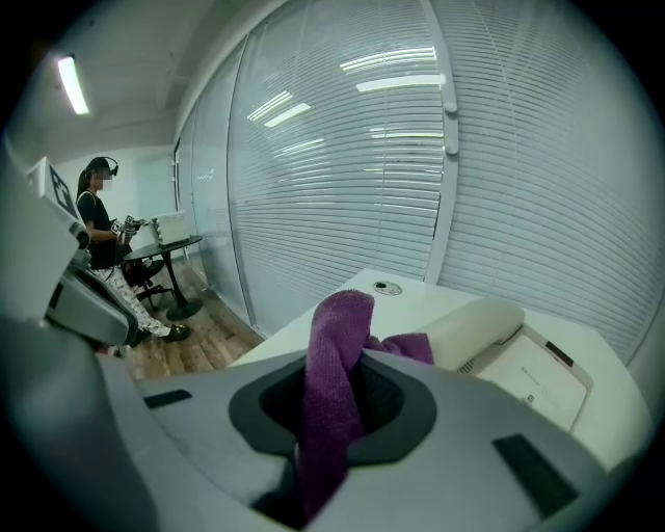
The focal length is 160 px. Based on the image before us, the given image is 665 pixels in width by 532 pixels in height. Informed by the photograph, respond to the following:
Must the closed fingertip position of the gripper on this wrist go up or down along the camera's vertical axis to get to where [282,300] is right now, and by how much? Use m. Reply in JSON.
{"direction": "down", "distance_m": 0.120}

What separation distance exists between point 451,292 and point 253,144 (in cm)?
98.7

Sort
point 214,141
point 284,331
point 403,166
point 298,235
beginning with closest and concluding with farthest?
point 284,331 → point 403,166 → point 298,235 → point 214,141

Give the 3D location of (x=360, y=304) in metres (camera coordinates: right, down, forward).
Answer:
(0.017, 0.023, 0.099)

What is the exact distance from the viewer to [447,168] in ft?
0.887

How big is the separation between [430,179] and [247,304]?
50.77 inches

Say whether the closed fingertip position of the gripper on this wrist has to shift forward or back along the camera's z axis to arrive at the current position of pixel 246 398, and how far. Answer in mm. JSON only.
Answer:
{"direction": "back", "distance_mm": 63}

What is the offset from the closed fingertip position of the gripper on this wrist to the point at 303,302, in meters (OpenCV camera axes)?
(-0.132, 0.105, 0.608)

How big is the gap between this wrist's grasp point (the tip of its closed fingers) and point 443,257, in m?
0.363

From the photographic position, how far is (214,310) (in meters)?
1.380

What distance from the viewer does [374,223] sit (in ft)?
1.422

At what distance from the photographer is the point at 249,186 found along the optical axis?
69.2 centimetres

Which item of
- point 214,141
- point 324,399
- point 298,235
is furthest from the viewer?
point 214,141

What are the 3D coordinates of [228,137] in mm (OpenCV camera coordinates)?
(-651, -809, 686)

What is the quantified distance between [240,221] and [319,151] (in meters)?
0.648

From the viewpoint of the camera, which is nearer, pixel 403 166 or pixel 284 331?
pixel 284 331

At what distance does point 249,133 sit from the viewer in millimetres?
588

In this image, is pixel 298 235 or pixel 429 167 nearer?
pixel 429 167

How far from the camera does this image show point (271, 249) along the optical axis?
2.420 feet

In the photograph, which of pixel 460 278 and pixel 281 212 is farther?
pixel 281 212

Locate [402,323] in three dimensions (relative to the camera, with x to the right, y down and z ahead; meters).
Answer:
(0.111, 0.088, 0.235)

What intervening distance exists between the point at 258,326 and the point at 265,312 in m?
0.300

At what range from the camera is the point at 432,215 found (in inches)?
13.51

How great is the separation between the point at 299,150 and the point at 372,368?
2.135 feet

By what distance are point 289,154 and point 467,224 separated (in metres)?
0.630

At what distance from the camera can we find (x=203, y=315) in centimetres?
129.4

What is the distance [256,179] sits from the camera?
2.140ft
